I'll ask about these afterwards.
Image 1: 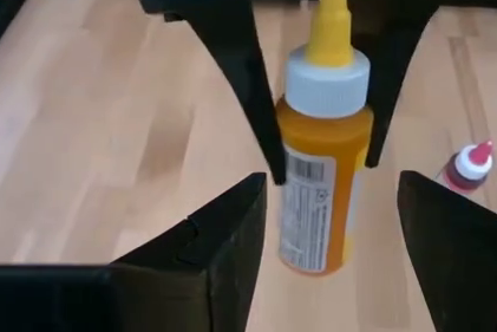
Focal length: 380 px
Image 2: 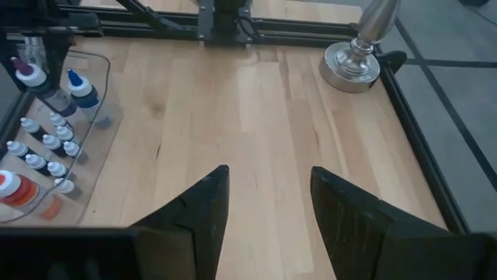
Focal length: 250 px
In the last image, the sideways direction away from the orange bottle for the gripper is right.
